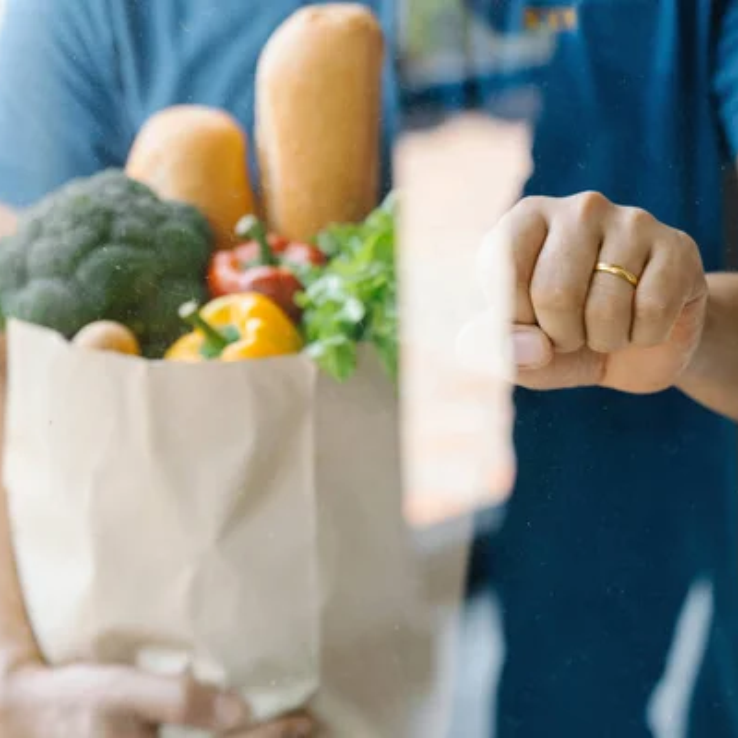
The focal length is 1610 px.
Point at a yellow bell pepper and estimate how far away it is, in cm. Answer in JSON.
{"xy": [235, 331], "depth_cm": 101.5}
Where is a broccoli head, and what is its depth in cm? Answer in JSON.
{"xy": [93, 266], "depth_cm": 100.6}
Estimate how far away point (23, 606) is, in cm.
106.8
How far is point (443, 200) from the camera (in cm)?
104.0
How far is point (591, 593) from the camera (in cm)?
113.8
